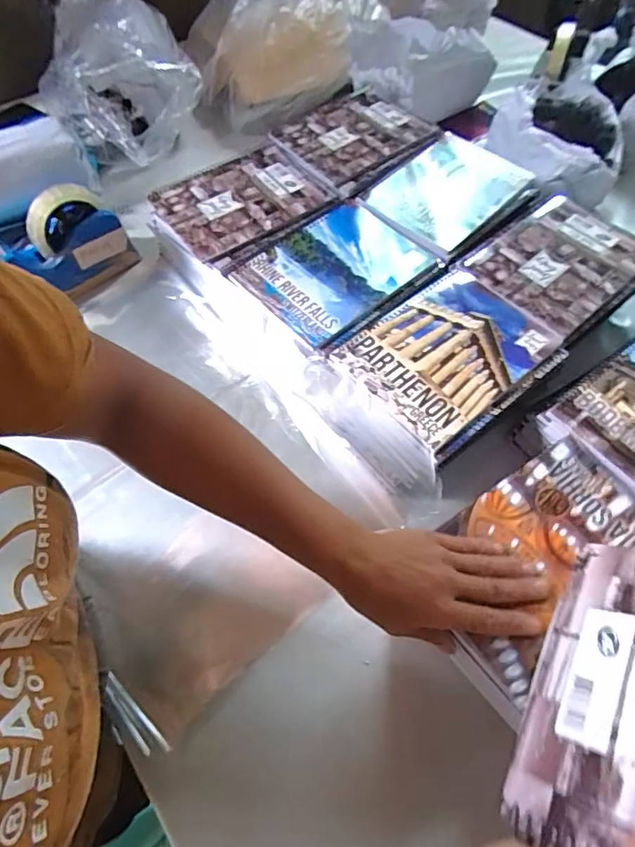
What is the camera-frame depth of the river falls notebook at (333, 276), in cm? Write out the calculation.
Edge pixels: (229, 276), (438, 263)
Actual size across the view ≈ 24.6 cm
Size in the image = √((438 − 229)² + (276 − 263)²) = 209 px
Focal length ≈ 490 px
Depth = focal length × actual size / size in the image = 490 × 24.6 / 209 = 57.7 cm
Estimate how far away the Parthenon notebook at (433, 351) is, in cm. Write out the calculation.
Edge pixels: (391, 411), (516, 306)
Actual size across the view ≈ 17.0 cm
Size in the image = √((516 − 391)² + (411 − 306)²) = 163 px
Depth = focal length × actual size / size in the image = 490 × 17.0 / 163 = 51.1 cm
